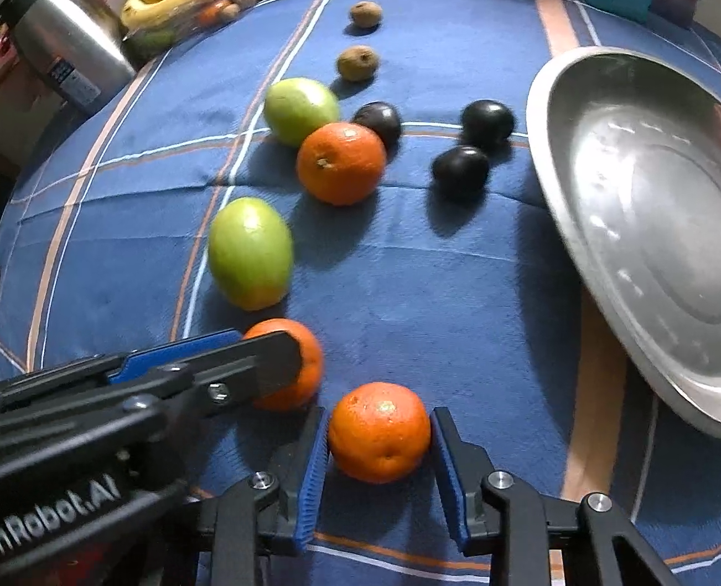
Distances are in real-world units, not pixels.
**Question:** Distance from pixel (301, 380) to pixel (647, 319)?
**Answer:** about 0.157 meters

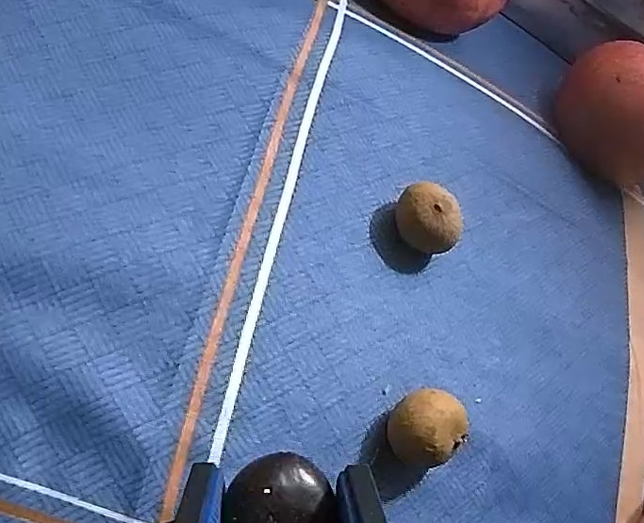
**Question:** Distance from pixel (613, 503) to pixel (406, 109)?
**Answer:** about 0.203 meters

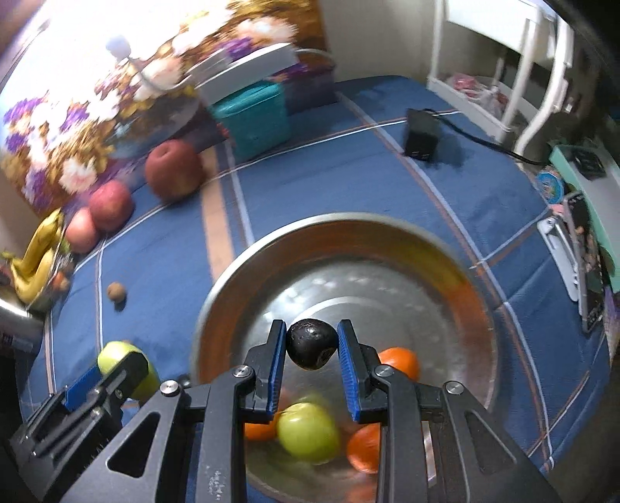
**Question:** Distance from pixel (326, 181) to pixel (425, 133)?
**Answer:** about 0.128 meters

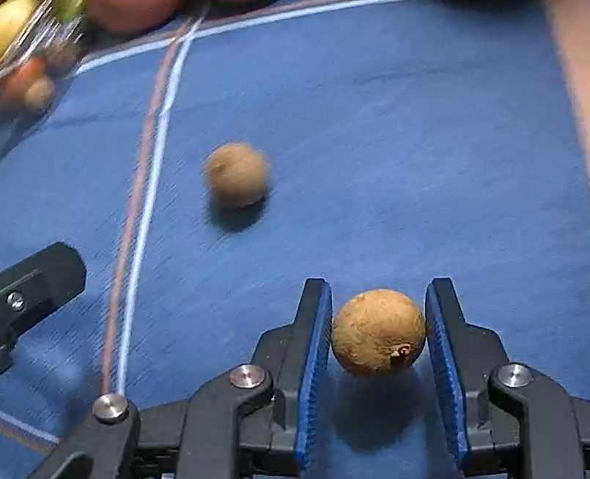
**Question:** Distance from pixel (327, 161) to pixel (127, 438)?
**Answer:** about 0.137 meters

